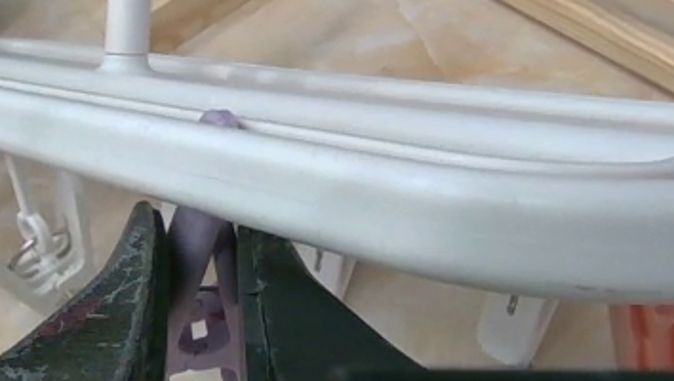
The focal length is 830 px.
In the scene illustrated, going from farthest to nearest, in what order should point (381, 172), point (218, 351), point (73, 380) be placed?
point (218, 351), point (381, 172), point (73, 380)

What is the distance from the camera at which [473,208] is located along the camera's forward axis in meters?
0.09

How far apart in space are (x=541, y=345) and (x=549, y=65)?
4.43 inches

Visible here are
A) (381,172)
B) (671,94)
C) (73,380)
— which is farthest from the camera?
(671,94)

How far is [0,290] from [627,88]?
9.32 inches

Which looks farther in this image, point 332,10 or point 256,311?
point 332,10

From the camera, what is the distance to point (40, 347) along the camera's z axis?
83 mm

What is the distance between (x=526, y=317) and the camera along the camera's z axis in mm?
239

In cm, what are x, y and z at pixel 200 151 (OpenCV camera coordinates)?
(-1.9, -0.5, 11.2)

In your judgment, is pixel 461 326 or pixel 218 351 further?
pixel 461 326

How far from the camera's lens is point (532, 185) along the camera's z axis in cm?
8.6

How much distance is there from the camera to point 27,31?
40.3cm

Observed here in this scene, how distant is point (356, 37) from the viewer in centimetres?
34.4

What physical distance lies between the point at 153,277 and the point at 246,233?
2.2 cm

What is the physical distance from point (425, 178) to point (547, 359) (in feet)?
0.54

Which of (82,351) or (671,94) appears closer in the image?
(82,351)

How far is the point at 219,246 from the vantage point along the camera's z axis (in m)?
0.13

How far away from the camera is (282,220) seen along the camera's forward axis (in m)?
0.10

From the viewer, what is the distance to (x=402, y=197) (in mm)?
91

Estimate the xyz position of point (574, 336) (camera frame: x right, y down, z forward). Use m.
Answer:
(0.065, 0.040, 0.244)

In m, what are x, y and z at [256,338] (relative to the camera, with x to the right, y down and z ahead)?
(-0.009, 0.015, 0.088)

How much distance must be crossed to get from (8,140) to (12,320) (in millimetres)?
162
